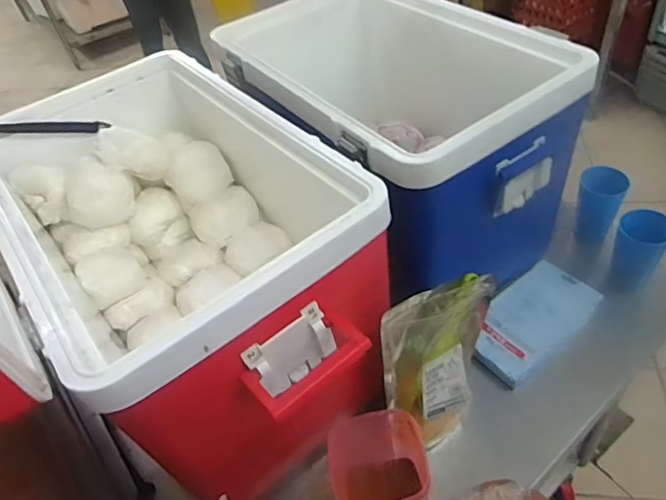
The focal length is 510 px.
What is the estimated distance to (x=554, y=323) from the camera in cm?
73.1

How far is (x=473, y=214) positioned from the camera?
59.8 cm

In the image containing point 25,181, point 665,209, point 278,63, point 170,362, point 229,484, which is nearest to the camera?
point 170,362

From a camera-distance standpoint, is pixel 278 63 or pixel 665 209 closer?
pixel 278 63

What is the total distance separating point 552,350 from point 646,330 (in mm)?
194

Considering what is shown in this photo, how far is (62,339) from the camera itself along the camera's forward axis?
0.419 metres

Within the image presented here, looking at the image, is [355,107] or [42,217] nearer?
[42,217]

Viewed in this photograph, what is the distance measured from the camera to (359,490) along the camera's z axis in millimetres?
597

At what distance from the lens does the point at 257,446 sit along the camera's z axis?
53.5 cm

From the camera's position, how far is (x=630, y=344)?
0.777 m

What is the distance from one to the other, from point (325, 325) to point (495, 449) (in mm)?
531

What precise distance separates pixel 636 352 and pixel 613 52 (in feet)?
7.068

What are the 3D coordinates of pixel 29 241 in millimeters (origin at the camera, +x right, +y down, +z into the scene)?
(-299, -9, 528)

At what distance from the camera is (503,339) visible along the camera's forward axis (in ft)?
2.355

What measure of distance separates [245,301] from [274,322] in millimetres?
35

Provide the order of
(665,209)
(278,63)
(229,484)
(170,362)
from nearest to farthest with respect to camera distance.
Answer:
1. (170,362)
2. (229,484)
3. (278,63)
4. (665,209)

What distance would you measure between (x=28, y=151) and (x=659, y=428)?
5.657 feet

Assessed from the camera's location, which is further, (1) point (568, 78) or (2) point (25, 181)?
(2) point (25, 181)

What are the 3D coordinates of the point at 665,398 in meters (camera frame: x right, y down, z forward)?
(1.026, 0.457, 1.504)

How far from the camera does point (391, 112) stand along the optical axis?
1.021m

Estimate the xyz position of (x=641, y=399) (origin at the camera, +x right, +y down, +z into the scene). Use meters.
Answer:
(0.963, 0.468, 1.529)

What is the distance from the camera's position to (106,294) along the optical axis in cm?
65.9

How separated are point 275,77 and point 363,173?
0.250 meters
